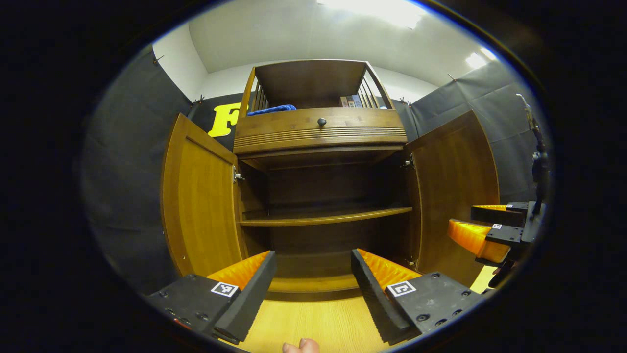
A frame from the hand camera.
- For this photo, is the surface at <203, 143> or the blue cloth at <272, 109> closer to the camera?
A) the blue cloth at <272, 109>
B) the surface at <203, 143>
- B) the surface at <203, 143>
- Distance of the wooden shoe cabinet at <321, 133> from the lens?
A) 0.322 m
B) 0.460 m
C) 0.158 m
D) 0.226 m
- B) 0.460 m
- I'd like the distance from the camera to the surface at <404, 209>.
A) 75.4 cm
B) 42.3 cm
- B) 42.3 cm
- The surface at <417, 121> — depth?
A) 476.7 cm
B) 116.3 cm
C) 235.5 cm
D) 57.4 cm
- B) 116.3 cm
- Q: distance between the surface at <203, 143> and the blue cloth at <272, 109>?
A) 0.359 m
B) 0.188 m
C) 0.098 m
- A) 0.359 m
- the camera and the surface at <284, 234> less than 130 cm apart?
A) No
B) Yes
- B) Yes
